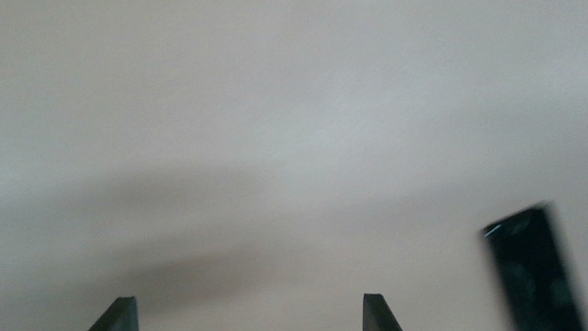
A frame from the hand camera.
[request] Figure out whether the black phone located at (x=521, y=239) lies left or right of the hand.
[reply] right
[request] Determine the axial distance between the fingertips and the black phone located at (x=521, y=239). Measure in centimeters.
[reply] 21.0 cm
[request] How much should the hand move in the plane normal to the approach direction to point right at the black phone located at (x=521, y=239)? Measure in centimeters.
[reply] right: 25.4 cm; down: 3.8 cm
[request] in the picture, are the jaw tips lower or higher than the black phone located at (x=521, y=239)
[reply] lower
